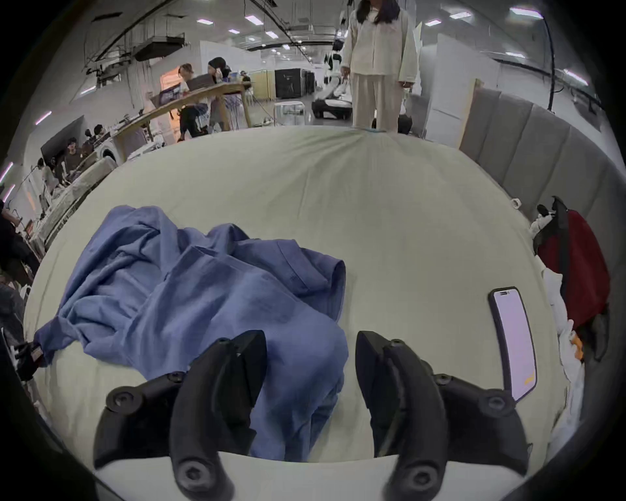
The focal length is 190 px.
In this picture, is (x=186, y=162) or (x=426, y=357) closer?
(x=426, y=357)

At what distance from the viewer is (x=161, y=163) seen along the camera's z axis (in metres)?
0.487

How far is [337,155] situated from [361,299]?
0.366 meters

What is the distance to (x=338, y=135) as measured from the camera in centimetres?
53.1

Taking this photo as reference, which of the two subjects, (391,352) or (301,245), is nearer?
(391,352)

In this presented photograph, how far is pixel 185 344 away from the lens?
5.97 inches

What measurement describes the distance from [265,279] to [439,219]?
28.5 cm

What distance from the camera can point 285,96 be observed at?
530.1 cm

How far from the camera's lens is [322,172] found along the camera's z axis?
348 millimetres

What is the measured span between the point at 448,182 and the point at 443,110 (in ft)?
8.363

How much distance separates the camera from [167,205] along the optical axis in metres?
0.294

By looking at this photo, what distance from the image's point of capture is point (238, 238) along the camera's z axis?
23.9cm

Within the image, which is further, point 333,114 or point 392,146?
point 333,114

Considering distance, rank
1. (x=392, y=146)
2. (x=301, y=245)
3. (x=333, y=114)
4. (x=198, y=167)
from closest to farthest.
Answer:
(x=301, y=245) → (x=198, y=167) → (x=392, y=146) → (x=333, y=114)

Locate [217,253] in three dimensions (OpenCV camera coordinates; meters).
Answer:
(-0.120, 0.004, 0.215)

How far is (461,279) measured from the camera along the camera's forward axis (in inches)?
7.44

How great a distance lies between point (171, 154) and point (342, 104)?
2.992 meters

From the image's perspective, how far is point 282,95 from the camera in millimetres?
5270

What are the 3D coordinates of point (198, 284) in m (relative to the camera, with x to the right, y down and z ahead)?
(-0.137, 0.041, 0.193)

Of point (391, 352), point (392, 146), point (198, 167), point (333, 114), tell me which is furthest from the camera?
point (333, 114)

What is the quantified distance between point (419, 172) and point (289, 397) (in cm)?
47.9

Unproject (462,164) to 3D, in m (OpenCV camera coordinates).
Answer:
(0.516, -0.299, 0.457)

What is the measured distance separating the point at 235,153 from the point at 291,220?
34.9 cm
